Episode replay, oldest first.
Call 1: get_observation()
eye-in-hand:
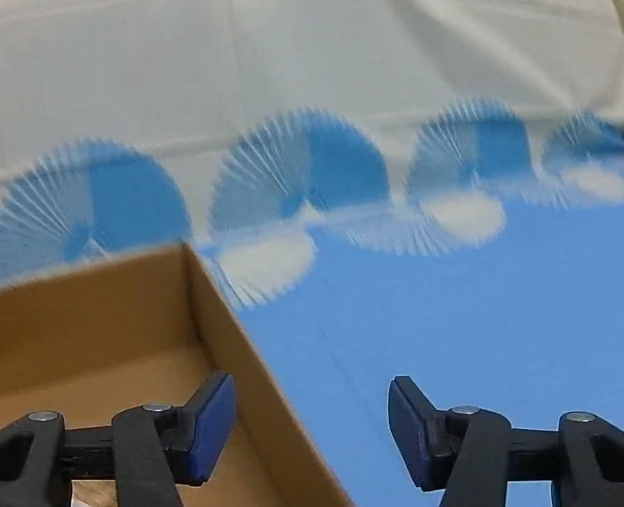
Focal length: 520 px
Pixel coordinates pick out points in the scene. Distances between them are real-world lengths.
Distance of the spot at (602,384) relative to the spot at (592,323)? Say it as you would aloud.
ten centimetres

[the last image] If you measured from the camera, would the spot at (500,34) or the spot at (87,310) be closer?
the spot at (87,310)

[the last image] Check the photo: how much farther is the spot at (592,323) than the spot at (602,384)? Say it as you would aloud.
eight centimetres

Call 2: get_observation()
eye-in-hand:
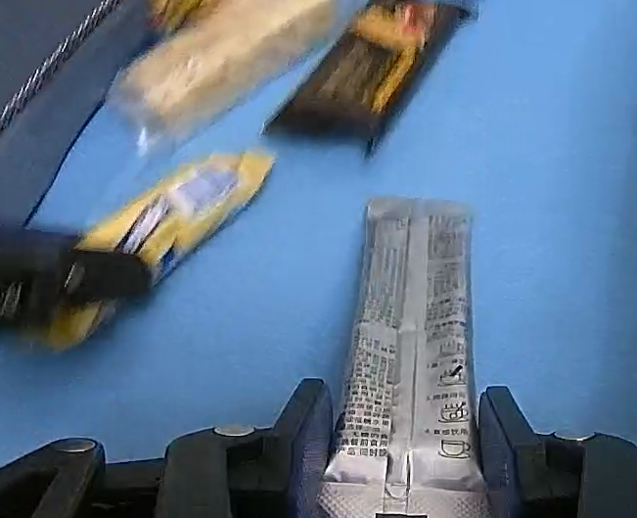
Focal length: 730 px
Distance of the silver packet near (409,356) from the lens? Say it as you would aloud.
fifteen centimetres

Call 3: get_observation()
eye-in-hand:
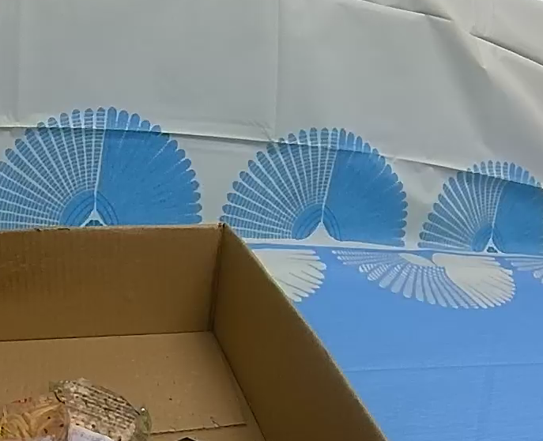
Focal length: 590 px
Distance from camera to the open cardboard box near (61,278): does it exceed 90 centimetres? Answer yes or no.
no

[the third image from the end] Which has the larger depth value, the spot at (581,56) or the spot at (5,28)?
the spot at (581,56)

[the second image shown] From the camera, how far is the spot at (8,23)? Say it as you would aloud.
thirty centimetres

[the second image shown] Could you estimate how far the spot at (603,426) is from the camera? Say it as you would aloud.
twenty-two centimetres

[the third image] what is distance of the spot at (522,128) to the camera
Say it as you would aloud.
eighty-nine centimetres

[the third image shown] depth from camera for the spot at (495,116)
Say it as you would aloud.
eighty-seven centimetres

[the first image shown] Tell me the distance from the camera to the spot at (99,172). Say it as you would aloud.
sixty-three centimetres

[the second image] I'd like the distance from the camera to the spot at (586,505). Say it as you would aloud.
eight centimetres

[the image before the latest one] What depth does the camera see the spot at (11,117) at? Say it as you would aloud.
thirty-one centimetres

